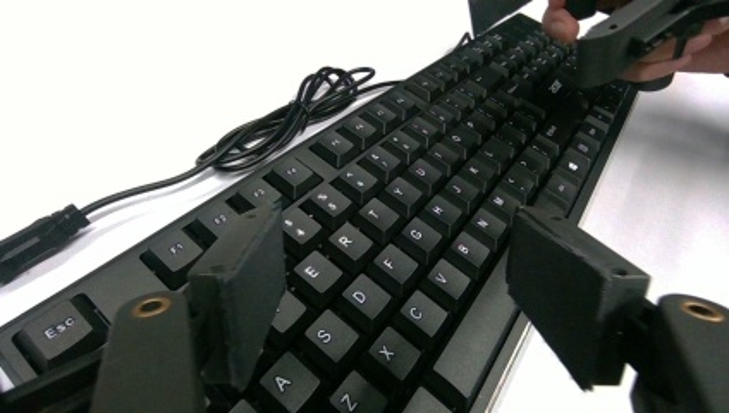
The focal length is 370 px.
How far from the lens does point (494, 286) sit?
0.488 ft

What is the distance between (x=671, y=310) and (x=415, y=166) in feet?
0.43

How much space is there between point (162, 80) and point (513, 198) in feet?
0.70

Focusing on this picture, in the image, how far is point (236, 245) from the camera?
7.7 cm

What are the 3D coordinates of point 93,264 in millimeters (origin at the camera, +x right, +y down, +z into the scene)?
(-105, 22, 144)

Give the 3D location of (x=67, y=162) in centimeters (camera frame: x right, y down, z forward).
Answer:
(-13.9, -2.1, 17.3)

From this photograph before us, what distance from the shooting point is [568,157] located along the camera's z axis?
215 mm

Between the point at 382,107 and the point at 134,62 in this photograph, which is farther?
the point at 134,62

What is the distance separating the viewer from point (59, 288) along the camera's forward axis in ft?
0.45

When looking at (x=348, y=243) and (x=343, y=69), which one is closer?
(x=348, y=243)

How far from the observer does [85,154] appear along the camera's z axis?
17.8 cm

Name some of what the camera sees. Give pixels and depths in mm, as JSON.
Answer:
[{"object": "keyboard", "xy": [413, 198], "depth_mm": 168}]

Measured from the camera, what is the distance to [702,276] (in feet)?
0.65

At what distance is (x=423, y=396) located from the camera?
0.12 meters

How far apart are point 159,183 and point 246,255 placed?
0.11 m

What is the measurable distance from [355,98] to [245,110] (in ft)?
0.23

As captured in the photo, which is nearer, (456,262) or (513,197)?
(456,262)

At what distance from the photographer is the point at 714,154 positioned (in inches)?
10.98
